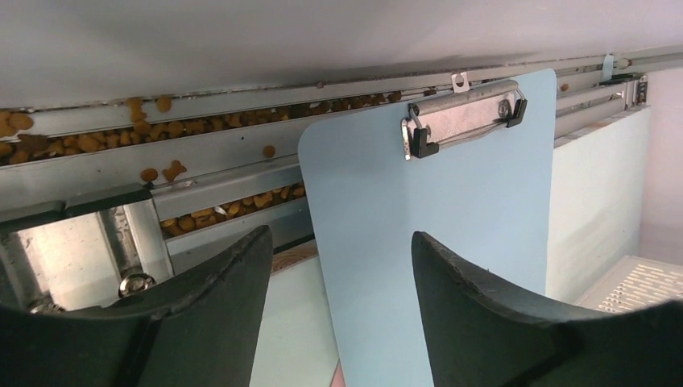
Prompt: how much left or right till im lined up with the clipboard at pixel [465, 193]
Report lengths in meters. Just the number. Count right as positive.
Response: +0.08

Prompt: Under 0.05 m from my fingertips to the metal clip at pixel [449, 120]?
Response: No.

Prompt: Find the depth of the clipboard. Report lengths in meters. Just the number.
Response: 0.22

